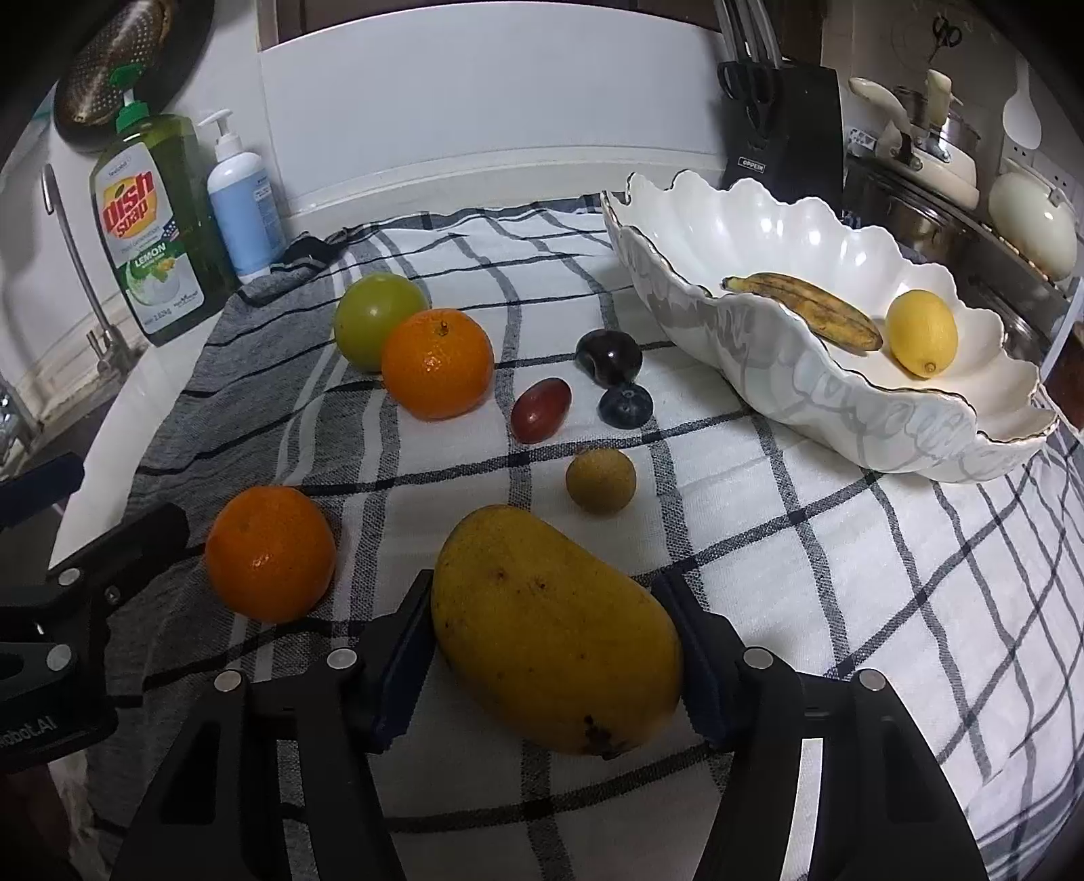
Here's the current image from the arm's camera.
In the camera's view, should the gripper head left or right to get from the green apple to the blueberry?
Options: left | right
Answer: right
Sweeping a vertical line from the image's left edge toward its right, would it reach the green apple before the yellow mango?
Options: no | yes
Answer: yes
If a fog effect that thickens with distance were added to this image, which of the green apple or the yellow mango would look more washed out?
Options: the green apple | the yellow mango
Answer: the green apple
Which would take fewer copies to span the length of a table: the yellow mango or the blueberry?
Options: the blueberry | the yellow mango
Answer: the yellow mango
Which side should I shove the checked cloth at [813, 542] from, left or right, so it slides out of the frame across the closer side edge?
Options: right | left
Answer: left
Scrolling through this picture from its lower end, which of the yellow mango or the banana do you come across first?
Options: the banana | the yellow mango
Answer: the yellow mango
